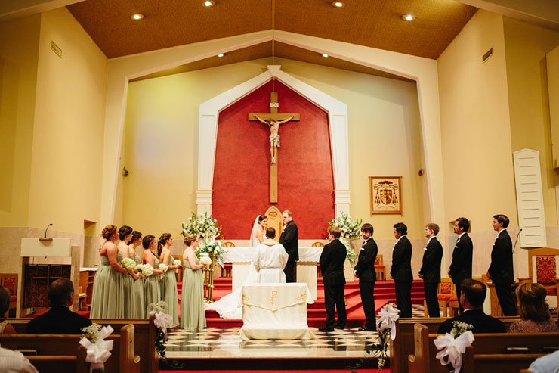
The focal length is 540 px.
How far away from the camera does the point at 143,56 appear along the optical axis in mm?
11477

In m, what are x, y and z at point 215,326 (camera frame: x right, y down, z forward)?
(-0.95, 2.07, 7.99)

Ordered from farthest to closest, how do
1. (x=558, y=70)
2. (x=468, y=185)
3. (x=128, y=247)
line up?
(x=468, y=185) → (x=558, y=70) → (x=128, y=247)

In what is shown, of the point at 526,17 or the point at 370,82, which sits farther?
the point at 370,82

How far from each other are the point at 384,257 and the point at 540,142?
5048mm

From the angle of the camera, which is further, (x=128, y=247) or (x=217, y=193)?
(x=217, y=193)

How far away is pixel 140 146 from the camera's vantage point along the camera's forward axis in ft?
42.3

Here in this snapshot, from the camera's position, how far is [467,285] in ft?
11.3

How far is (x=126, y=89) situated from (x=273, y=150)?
12.0ft

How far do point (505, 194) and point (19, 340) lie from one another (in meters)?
7.48

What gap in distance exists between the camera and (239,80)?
1336 cm

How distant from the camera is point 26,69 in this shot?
27.3 feet

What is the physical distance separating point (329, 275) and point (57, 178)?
192 inches

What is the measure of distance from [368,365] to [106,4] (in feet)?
24.2

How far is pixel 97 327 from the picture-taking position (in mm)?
3047

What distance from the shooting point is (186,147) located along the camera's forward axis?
1297cm

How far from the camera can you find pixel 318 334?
7.08m

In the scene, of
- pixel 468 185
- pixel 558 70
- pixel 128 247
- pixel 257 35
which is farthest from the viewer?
pixel 257 35

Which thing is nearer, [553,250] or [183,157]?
[553,250]

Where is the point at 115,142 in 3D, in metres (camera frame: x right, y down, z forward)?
(-3.43, -0.92, 11.25)

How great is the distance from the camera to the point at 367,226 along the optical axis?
24.3 ft

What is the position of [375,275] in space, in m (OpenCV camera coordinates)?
(1.34, 1.25, 7.54)

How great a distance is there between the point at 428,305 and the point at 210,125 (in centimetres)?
765
